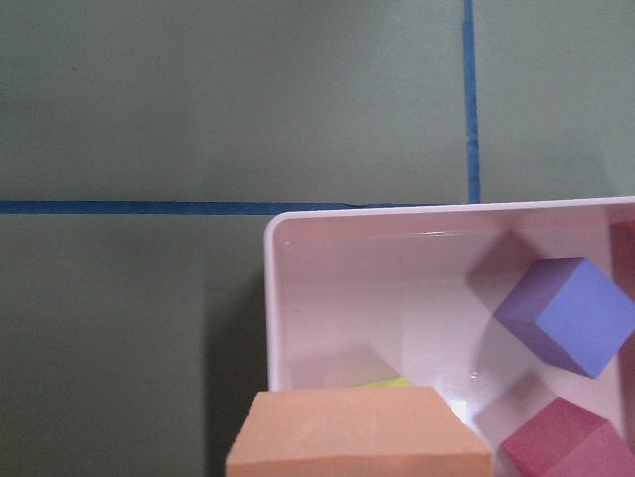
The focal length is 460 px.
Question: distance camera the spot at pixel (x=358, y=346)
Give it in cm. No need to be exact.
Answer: 37 centimetres

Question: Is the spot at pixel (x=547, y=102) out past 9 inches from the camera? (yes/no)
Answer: Yes

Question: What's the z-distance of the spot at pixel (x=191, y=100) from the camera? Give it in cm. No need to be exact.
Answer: 37 centimetres

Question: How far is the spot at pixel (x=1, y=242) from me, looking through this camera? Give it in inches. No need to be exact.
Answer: 14 inches

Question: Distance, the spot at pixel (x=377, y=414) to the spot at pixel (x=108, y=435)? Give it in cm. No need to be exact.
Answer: 30 centimetres

